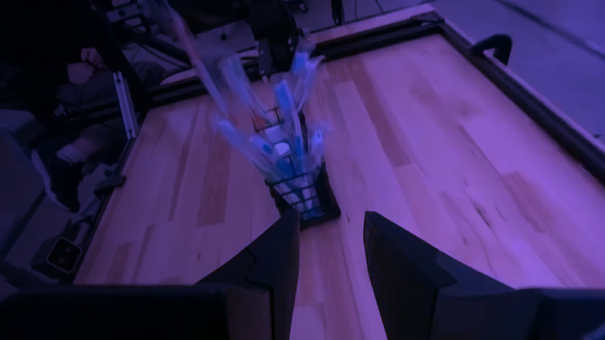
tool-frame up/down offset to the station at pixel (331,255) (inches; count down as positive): +7.1
